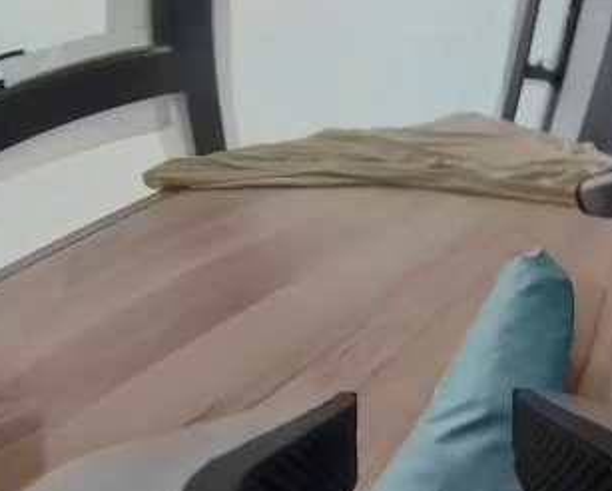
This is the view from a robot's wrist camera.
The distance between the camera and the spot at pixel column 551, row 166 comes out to 41.1 cm.
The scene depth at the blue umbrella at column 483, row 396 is 10.7 cm.
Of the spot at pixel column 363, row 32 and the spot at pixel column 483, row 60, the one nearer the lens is the spot at pixel column 363, row 32.
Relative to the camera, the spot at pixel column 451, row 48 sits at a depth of 108.3 cm.
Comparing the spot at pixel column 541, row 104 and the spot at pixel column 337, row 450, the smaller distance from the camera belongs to the spot at pixel column 337, row 450.
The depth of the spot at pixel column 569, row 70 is 158.2 cm.
